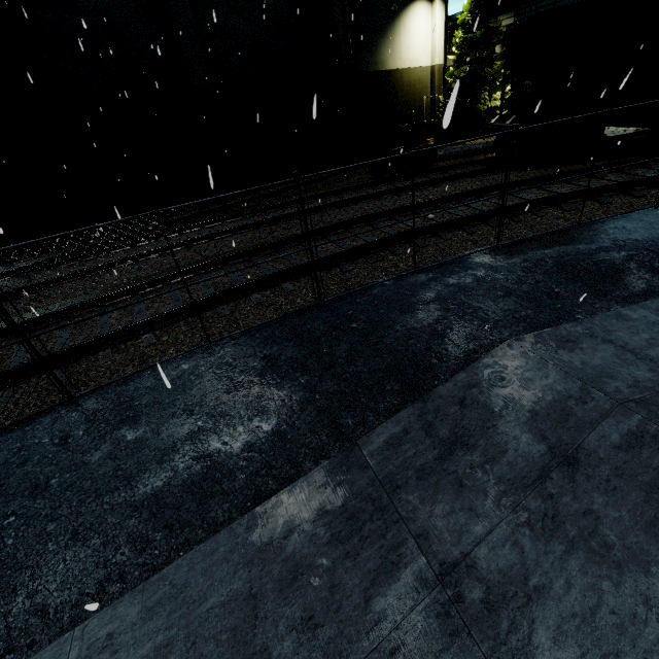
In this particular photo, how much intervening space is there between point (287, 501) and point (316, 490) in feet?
0.83

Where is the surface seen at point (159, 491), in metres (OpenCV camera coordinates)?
(-1.65, 1.57, 3.20)

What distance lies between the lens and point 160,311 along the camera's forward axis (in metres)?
6.45

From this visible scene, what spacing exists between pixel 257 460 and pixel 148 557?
3.77 feet

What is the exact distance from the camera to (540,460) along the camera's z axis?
8.81 feet

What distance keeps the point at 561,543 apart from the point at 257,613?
2.05 m

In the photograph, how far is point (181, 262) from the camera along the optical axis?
9.30 meters

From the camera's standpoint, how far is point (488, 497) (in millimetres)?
2504

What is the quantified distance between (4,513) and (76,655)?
79.5 inches

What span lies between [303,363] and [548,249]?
17.6 feet

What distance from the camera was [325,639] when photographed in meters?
1.97

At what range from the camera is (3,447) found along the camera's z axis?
160 inches

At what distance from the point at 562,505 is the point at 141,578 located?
3311 mm

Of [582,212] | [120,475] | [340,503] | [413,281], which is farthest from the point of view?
[582,212]

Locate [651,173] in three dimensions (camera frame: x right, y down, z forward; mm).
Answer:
(9018, -4372, 9234)

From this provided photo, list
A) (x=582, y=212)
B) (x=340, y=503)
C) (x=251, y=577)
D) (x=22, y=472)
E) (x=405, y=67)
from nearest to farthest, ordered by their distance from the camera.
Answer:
1. (x=251, y=577)
2. (x=340, y=503)
3. (x=22, y=472)
4. (x=582, y=212)
5. (x=405, y=67)

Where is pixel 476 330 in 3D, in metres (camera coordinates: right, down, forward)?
(2.10, 0.01, 4.72)

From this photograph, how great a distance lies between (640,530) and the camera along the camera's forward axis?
2.18m

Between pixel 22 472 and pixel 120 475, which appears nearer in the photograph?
pixel 120 475

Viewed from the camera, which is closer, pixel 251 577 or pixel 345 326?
pixel 251 577

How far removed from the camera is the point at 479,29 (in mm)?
23156

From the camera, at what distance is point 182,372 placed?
4.83 metres
